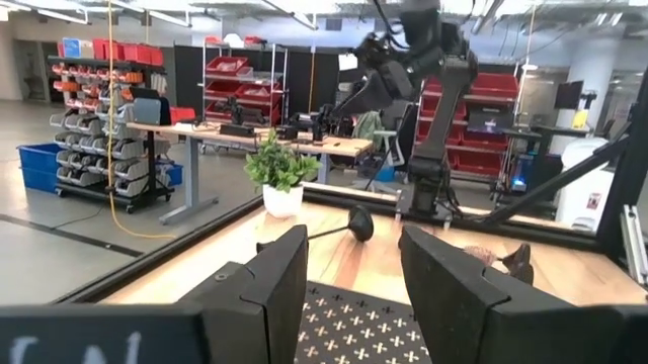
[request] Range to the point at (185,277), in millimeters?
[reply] 457 mm.
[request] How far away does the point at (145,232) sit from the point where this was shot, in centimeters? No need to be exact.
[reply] 249 cm.
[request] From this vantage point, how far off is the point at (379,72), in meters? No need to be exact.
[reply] 0.49 m.
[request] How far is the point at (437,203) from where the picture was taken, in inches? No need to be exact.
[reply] 30 in.
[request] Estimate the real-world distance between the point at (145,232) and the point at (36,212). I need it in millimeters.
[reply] 978 mm.
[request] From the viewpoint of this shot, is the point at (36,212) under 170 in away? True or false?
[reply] True.
